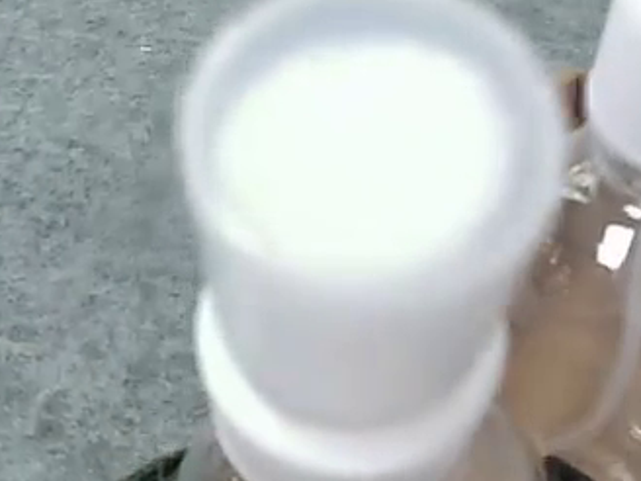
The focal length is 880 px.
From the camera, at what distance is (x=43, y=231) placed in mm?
246

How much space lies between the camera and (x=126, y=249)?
0.787 feet

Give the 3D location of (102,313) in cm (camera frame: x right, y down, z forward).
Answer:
(-5.6, 1.9, 22.6)

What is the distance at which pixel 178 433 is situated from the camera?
0.664ft

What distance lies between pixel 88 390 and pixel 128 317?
2.2 centimetres

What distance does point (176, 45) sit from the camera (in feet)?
0.97

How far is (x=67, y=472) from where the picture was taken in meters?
0.20

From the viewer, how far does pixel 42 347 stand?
0.22 metres

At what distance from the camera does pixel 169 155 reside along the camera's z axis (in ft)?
0.86

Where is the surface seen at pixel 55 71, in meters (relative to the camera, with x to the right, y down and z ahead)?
(-0.086, -0.054, 0.292)

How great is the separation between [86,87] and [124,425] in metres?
0.13

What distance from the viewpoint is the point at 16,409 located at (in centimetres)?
20.9

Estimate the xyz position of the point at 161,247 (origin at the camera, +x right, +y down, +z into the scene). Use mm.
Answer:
(-43, 2, 240)

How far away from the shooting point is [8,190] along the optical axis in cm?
25.7
